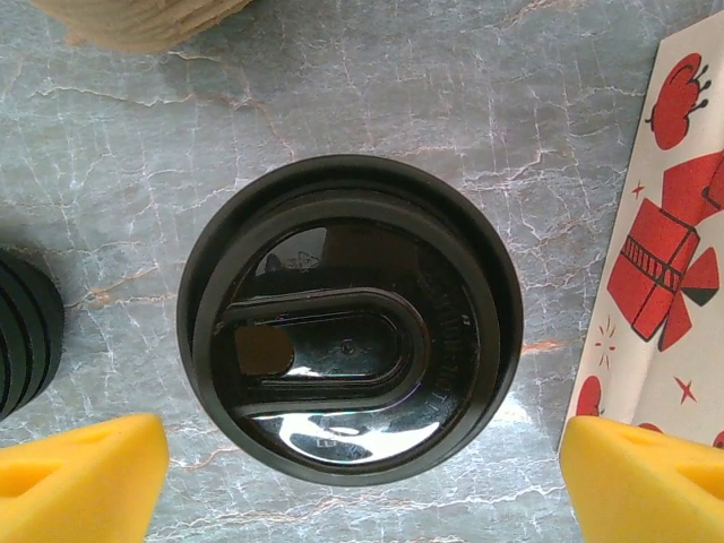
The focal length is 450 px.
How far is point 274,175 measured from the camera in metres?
0.107

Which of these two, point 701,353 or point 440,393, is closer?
point 440,393

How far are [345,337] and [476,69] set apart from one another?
6.20 inches

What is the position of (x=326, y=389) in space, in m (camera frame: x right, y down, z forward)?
(-0.007, 0.028, 0.107)

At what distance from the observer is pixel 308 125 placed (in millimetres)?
209

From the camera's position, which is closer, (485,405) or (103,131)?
(485,405)

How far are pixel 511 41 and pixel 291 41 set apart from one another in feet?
0.329

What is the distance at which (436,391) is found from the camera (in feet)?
0.348

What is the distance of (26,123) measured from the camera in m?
0.211

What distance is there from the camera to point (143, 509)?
86mm

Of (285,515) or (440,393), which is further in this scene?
(285,515)

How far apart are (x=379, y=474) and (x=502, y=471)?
0.160 metres

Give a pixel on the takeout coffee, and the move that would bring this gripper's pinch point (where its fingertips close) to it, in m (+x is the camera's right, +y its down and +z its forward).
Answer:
[351,316], offset (-0.002, -0.025, 0.009)

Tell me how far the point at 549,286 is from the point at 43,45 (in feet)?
0.875

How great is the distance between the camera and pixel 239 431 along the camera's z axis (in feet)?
0.357

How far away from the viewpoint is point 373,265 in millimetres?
100

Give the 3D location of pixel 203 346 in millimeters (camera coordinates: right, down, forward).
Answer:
(-36, 17, 104)

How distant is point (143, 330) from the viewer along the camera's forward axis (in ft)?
0.757
